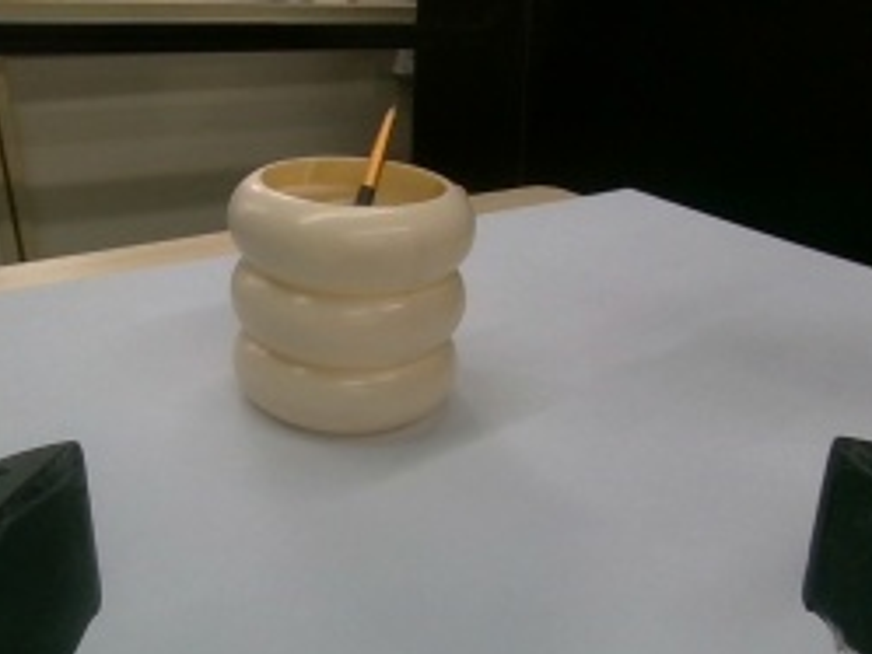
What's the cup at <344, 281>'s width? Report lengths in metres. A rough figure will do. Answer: 0.10 metres.
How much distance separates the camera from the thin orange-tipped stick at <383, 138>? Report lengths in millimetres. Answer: 340 millimetres.
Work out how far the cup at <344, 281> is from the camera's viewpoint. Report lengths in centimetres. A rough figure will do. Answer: 29 centimetres.
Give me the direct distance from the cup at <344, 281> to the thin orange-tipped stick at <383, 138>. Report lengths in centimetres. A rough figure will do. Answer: 9 centimetres.
